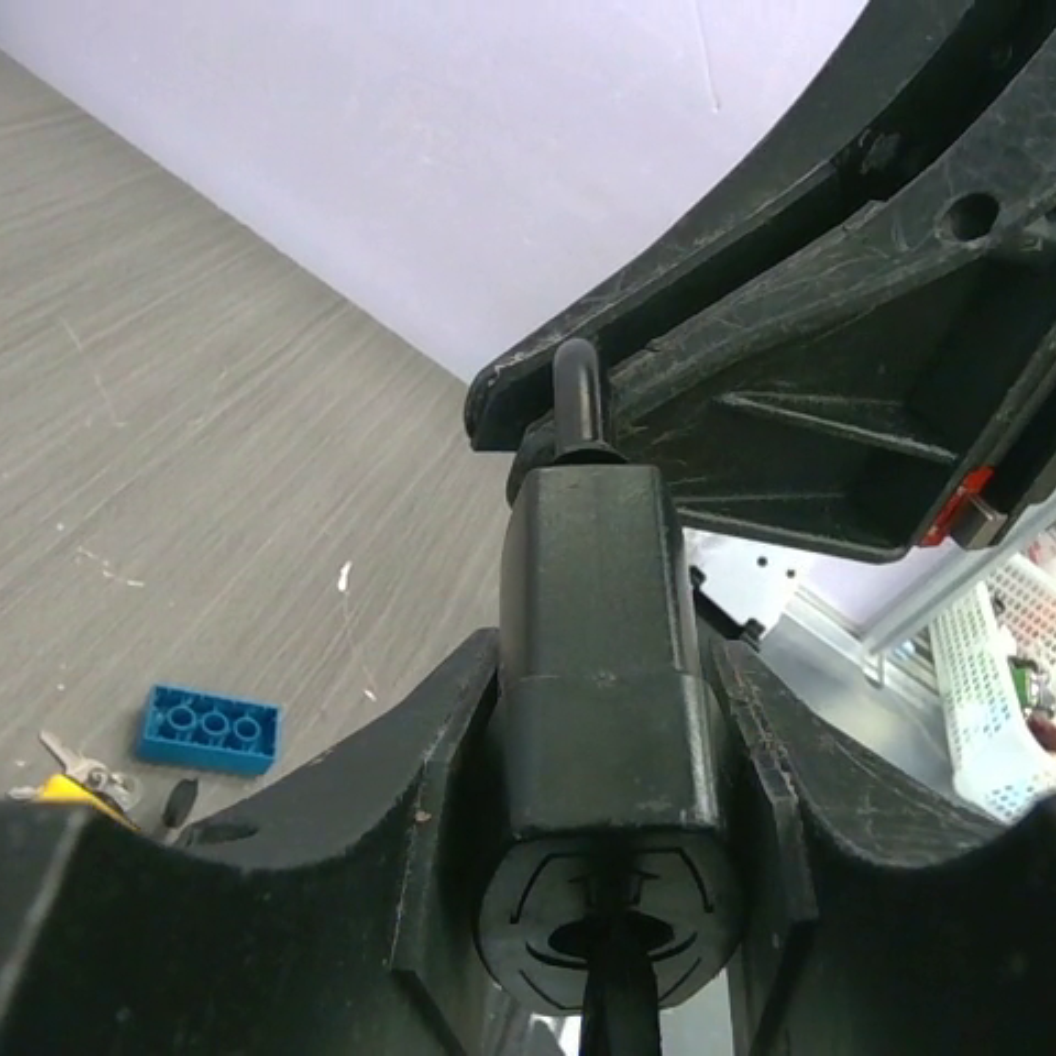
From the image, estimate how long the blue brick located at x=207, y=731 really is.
64 millimeters
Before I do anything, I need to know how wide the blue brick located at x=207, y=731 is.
37 millimeters
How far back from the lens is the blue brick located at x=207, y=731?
471 millimeters
